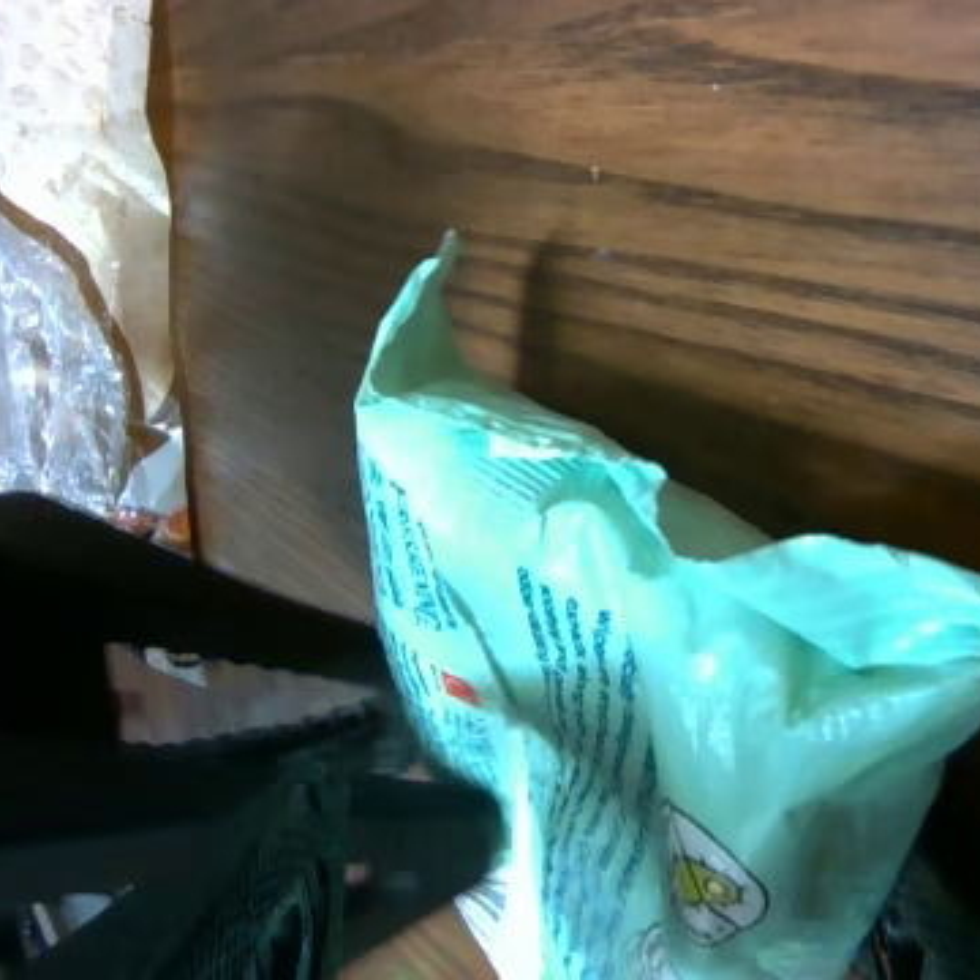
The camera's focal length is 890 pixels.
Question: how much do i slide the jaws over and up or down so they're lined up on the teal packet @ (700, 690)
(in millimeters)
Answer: Right 7 mm / up 24 mm.

